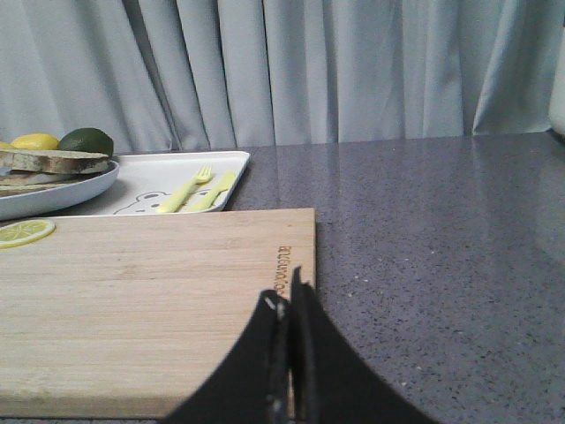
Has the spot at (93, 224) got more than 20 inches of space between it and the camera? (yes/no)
no

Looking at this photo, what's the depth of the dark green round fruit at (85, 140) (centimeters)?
about 65.4 centimeters

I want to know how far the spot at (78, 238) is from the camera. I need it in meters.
about 0.401 meters

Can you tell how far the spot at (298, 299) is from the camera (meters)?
about 0.103 meters

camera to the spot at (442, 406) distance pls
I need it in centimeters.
about 21.5 centimeters

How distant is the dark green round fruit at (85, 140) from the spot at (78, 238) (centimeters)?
about 30.1 centimeters

